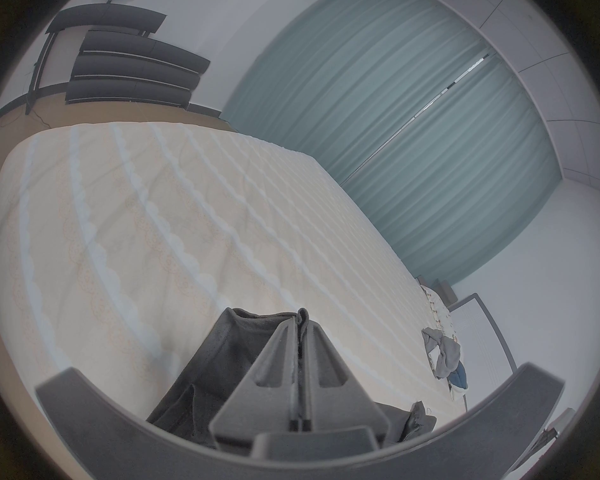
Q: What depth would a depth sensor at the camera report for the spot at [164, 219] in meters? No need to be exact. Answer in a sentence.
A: Measured from the camera, the spot at [164, 219] is 0.16 metres away.
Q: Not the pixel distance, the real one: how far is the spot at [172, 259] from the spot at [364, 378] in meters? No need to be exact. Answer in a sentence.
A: The Euclidean distance from the spot at [172, 259] to the spot at [364, 378] measures 0.33 metres.
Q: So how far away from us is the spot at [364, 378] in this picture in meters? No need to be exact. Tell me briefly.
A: The spot at [364, 378] is at a depth of 0.22 metres.
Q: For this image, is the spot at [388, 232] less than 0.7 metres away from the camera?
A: No
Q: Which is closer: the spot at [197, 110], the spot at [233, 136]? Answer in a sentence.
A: Depth-wise, of the spot at [197, 110] and the spot at [233, 136], the nearer is the spot at [233, 136].
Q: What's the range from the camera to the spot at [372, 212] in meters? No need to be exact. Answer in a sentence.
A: The range from the camera to the spot at [372, 212] is 1.46 metres.
